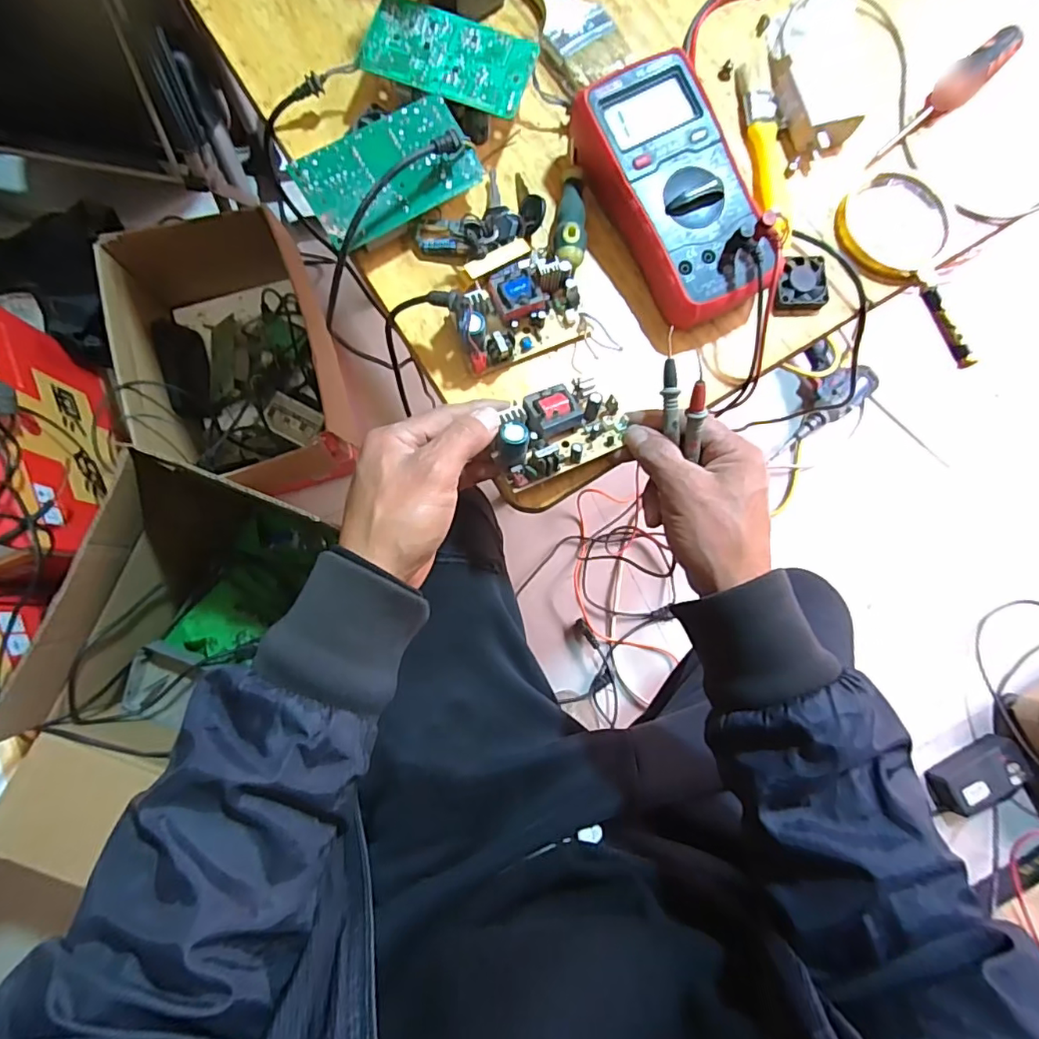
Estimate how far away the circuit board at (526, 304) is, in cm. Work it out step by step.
Opposite edges: (450, 316), (574, 270)
Actual span parallel to the image plane ~ 9.6 cm
Span in pixels = sqrt((574 - 450)**2 + (316 - 270)**2) = 132 px
Focal length ~ 540 px
Depth = focal length * actual span / span in pixels = 540 * 9.6 / 132 = 39.3 cm
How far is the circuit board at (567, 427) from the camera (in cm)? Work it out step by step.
Opposite edges: (492, 455), (619, 404)
Actual span parallel to the image plane ~ 9.2 cm
Span in pixels = sqrt((619 - 492)**2 + (455 - 404)**2) = 137 px
Depth = focal length * actual span / span in pixels = 540 * 9.2 / 137 = 36.3 cm
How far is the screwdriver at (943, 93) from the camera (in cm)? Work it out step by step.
Opposite edges: (868, 170), (1013, 25)
Actual span parallel to the image plane ~ 16.8 cm
Span in pixels = sqrt((1013 - 868)**2 + (170 - 25)**2) = 205 px
Depth = focal length * actual span / span in pixels = 540 * 16.8 / 205 = 44.3 cm
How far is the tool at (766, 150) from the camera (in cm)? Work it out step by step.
Opposite edges: (752, 59), (785, 241)
Actual span parallel to the image plane ~ 14.8 cm
Span in pixels = sqrt((785 - 752)**2 + (241 - 59)**2) = 185 px
Depth = focal length * actual span / span in pixels = 540 * 14.8 / 185 = 43.2 cm
